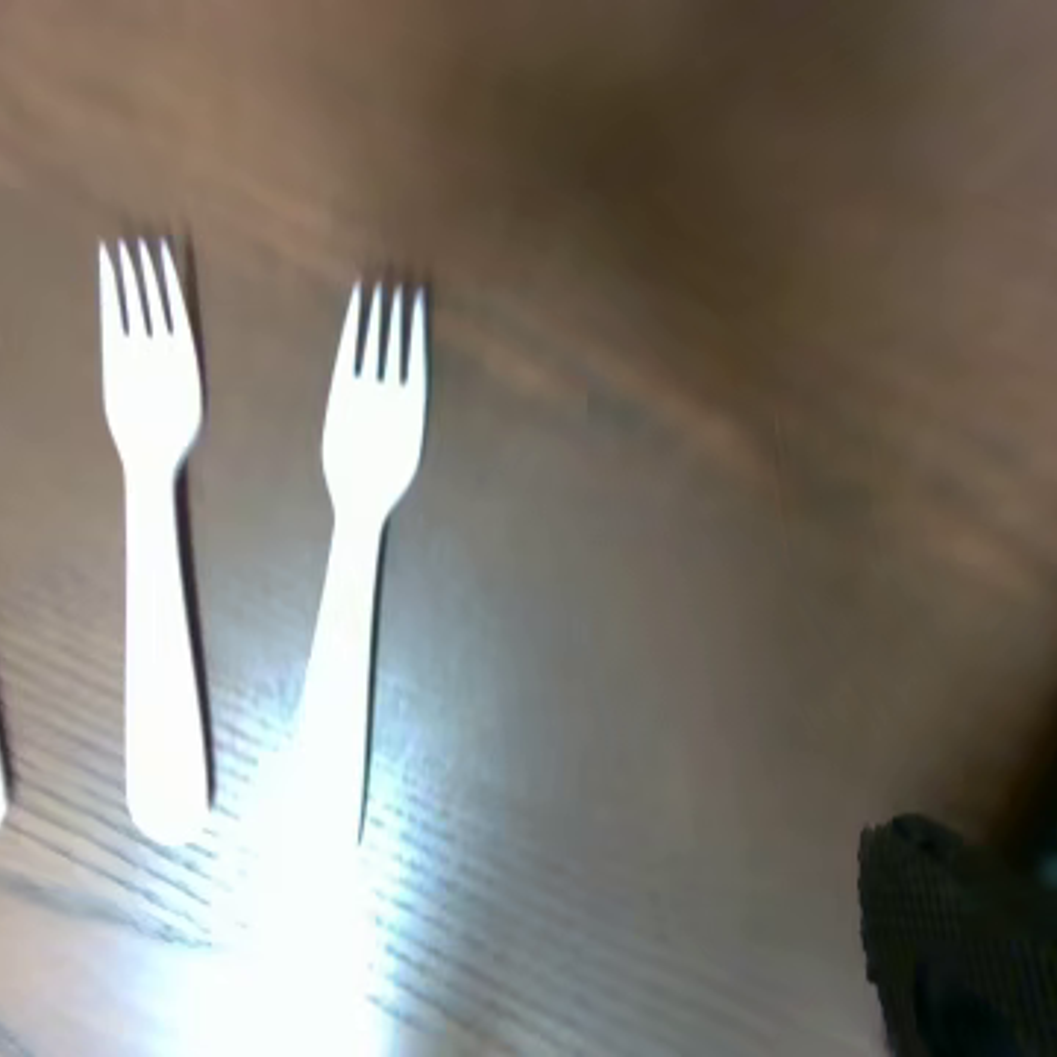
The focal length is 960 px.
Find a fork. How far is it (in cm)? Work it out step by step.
Pixel: (148, 342)
Edge pixels: (144, 243), (178, 844)
Span in the image = sqrt((178 - 144)^2 + (844 - 243)^2) = 602 px
Real span: about 16.5 cm
Depth = focal length * real span / span in the image = 960 * 16.5 / 602 = 26.3 cm
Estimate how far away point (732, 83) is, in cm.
23.7
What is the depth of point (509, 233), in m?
0.245
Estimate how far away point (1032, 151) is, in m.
0.233
